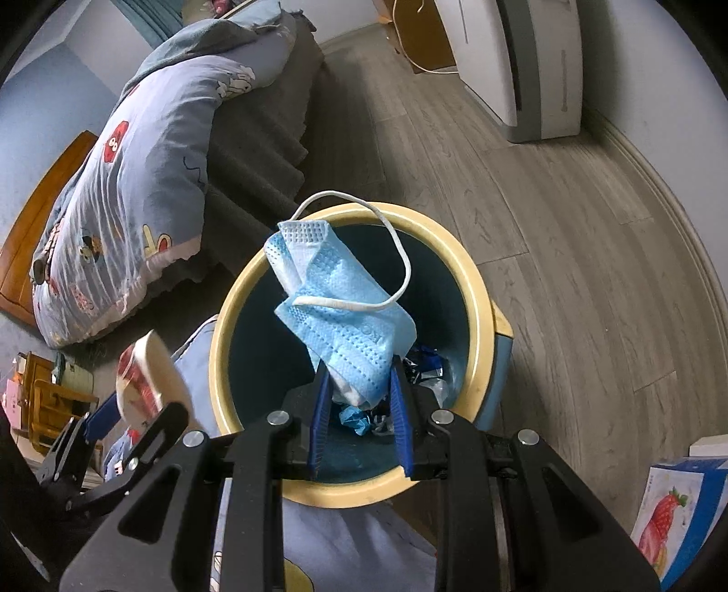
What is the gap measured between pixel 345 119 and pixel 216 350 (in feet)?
3.09

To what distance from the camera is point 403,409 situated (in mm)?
83

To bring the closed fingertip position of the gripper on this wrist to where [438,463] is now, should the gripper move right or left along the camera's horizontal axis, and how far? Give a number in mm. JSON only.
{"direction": "right", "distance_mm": 19}

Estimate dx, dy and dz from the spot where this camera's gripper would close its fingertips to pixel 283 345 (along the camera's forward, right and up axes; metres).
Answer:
(0.197, -0.094, -0.021)

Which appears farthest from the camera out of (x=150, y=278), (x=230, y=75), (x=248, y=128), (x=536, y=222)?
(x=536, y=222)

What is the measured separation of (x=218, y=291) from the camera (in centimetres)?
71.3

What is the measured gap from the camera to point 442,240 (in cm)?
20.2

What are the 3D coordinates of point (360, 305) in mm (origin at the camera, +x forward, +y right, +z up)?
(111, 0, -3)

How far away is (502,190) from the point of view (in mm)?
501

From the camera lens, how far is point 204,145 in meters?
0.26

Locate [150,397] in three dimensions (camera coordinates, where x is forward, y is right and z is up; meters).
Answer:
(0.129, -0.129, -0.061)

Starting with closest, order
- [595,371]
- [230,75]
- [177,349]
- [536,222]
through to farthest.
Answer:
[230,75] → [595,371] → [536,222] → [177,349]

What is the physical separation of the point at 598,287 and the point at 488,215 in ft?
0.83

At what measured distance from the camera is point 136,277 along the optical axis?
387 mm

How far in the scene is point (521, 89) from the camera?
401 mm

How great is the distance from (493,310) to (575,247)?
1.274 feet

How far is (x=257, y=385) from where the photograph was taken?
0.28 metres

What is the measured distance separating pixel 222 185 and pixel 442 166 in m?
0.48

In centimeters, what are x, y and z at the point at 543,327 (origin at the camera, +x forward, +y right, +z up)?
(37.1, 29.0, -4.5)

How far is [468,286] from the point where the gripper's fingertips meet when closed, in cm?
9.9

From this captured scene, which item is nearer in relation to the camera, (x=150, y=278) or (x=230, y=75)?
(x=230, y=75)

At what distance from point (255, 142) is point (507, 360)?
0.50 m

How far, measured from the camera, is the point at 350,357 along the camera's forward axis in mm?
109

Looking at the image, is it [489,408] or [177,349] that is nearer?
[489,408]

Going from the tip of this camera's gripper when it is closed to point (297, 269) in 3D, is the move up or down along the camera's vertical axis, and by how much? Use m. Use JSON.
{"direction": "up", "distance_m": 0.049}

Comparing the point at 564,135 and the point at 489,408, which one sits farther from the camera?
the point at 564,135

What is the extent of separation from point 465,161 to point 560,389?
52.4 cm
